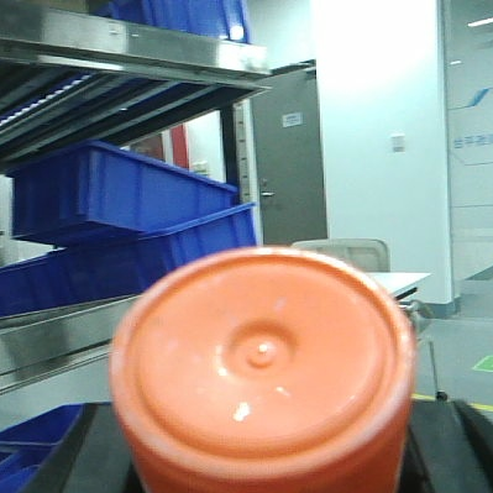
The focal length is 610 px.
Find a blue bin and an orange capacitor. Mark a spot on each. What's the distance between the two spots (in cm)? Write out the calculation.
Blue bin: at (92, 190), depth: about 126.6 cm
Orange capacitor: at (262, 365), depth: about 8.4 cm
Gap across the image: about 40.6 cm
Depth gap = 126.6 - 8.4 = 118.2 cm
Total distance = sqrt(gap across the image^2 + depth gap^2) = sqrt(40.6^2 + 118.2^2) = 125.0 cm
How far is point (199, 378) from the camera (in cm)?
8.2
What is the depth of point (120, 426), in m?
0.091
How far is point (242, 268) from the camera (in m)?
0.094
